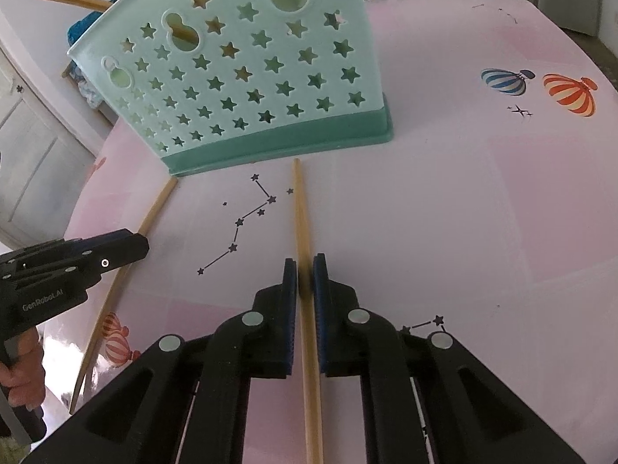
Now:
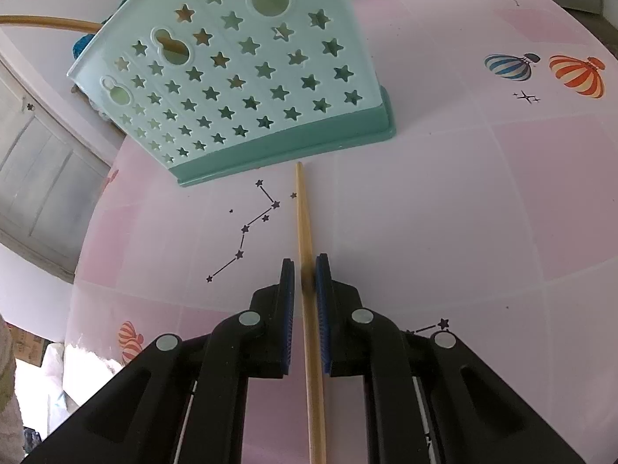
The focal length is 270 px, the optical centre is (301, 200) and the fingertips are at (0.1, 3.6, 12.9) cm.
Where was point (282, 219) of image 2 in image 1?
[278, 215]
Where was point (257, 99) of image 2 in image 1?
[262, 93]
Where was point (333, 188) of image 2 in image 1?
[335, 186]
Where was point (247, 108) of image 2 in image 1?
[250, 100]
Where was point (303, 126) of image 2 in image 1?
[303, 123]
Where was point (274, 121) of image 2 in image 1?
[276, 116]
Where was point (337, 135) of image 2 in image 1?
[336, 135]
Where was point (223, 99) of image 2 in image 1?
[227, 90]
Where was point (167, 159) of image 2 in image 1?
[160, 147]
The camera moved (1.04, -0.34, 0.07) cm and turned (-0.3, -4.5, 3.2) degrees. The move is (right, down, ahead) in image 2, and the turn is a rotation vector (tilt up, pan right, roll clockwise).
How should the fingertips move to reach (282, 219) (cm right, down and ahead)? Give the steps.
Same point in image 1: (278, 215)
Lens distortion: small
Corrected for the turn = (278, 215) rotated by (0.3, 4.5, -3.2) degrees = (300, 214)
Parallax in x = 300 - 282 = 18 px
Pixels from centre = 300 - 301 = -1 px
Depth = (focal length * move right - pixels from centre * move ahead) / parallax = (270 * 1.04 - (-1) * 0.07) / 18 = (280.8 - (-0.07)) / 18 = 280.87 / 18 = 15.6 cm
Right of the camera = (x - centre x) * depth / focal length = (282 - 301) * 15.6 / 270 = -1.1 cm
Down from the camera = (y - centre y) * depth / focal length = (219 - 200) * 15.6 / 270 = 1.1 cm
Offset = (right, down, depth) - fingertips = (-1.1, 1.1, 15.6) - (0.1, 3.6, 12.9) = (-1.2, -2.5, 2.7) cm
Between the fingers? no
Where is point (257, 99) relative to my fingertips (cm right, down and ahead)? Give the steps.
Same point in image 1: (262, 93)
Lens distortion: small
Corrected for the turn = (262, 93) rotated by (0.3, 4.5, -3.2) degrees = (277, 94)
Parallax in x = 277 - 257 = 20 px
Pixels from centre = 277 - 301 = -24 px
Depth = (focal length * move right - pixels from centre * move ahead) / parallax = (270 * 1.04 - (-24) * 0.07) / 20 = (280.8 - (-1.68)) / 20 = 282.48 / 20 = 14.1 cm
Right of the camera: about -2.5 cm
Down from the camera: about -5.6 cm
Offset = (right, down, depth) - fingertips = (-2.5, -5.6, 14.1) - (0.1, 3.6, 12.9) = (-2.6, -9.2, 1.2) cm
Between the fingers? no
